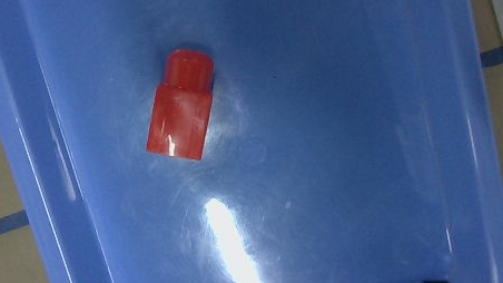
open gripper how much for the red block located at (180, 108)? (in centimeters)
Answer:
3.1 cm.
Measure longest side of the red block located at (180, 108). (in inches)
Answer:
2.4 in.
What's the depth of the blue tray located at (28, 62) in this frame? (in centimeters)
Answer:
29.5 cm.
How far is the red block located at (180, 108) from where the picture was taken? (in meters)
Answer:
0.278 m.
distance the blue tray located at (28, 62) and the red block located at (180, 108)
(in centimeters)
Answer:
9.4 cm.
